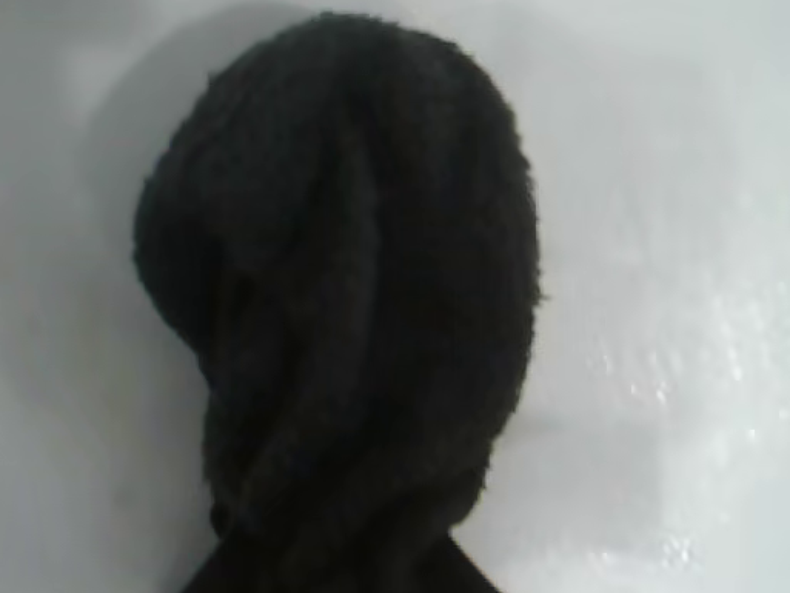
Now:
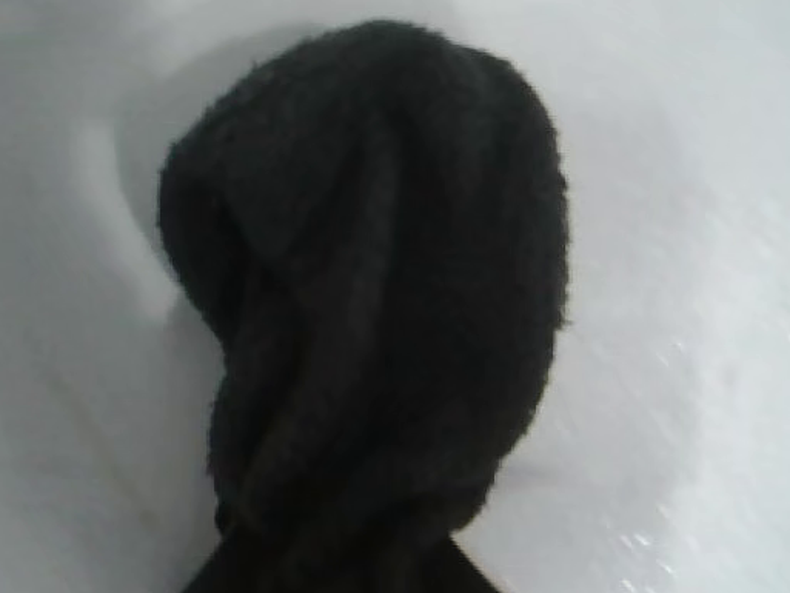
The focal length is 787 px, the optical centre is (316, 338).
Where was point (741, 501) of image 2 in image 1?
out of view
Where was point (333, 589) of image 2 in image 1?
moved
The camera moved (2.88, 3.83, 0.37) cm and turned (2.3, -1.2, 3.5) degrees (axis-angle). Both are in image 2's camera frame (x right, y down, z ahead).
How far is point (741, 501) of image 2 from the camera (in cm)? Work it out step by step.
Same point in image 1: out of view, so can't triangulate
Depth: about 12.8 cm
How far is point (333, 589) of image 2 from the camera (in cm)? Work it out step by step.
Same point in image 1: it moved, so can't triangulate
Depth: about 9.1 cm
